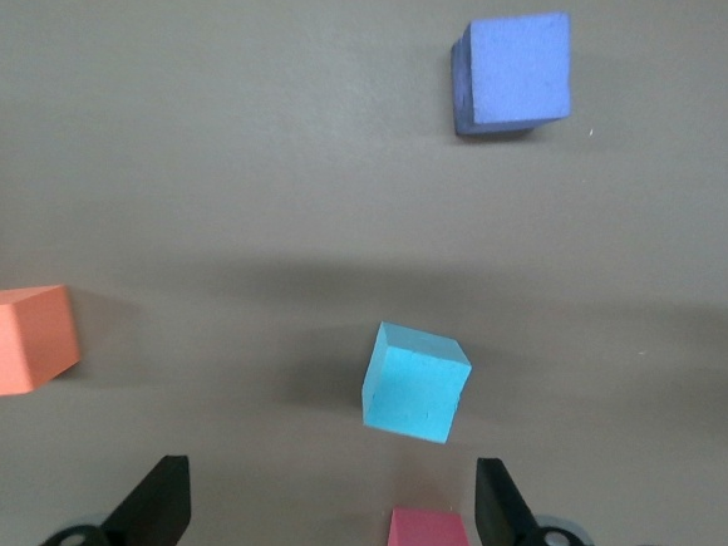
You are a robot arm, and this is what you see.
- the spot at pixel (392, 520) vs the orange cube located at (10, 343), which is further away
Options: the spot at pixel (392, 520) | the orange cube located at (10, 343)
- the spot at pixel (392, 520)
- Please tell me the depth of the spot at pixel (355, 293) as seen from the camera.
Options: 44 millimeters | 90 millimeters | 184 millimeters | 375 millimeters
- 375 millimeters
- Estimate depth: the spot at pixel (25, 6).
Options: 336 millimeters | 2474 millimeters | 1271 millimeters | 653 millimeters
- 336 millimeters
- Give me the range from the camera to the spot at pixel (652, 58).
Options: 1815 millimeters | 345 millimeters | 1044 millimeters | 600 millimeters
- 345 millimeters
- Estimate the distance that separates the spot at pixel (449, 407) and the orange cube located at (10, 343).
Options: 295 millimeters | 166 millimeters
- 295 millimeters
